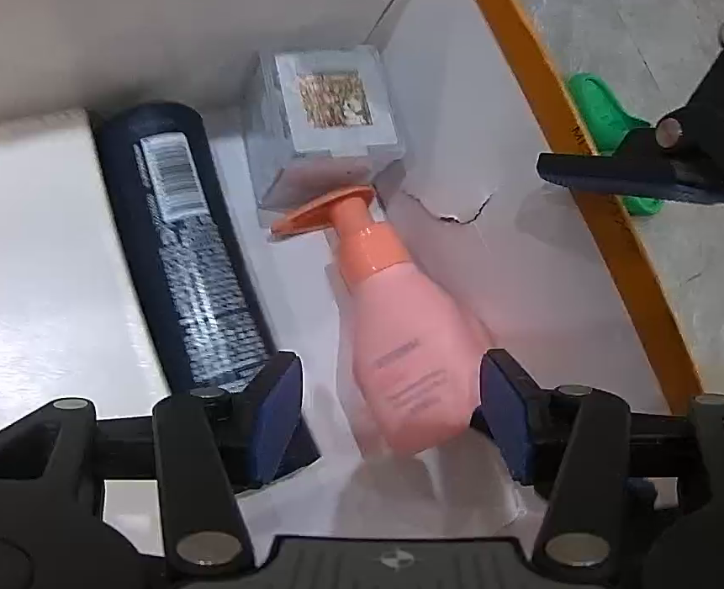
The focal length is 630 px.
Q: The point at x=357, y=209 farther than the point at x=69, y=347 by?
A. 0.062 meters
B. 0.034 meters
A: A
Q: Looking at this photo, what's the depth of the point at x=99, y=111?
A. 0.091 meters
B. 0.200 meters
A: B
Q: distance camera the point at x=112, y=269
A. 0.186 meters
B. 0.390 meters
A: A
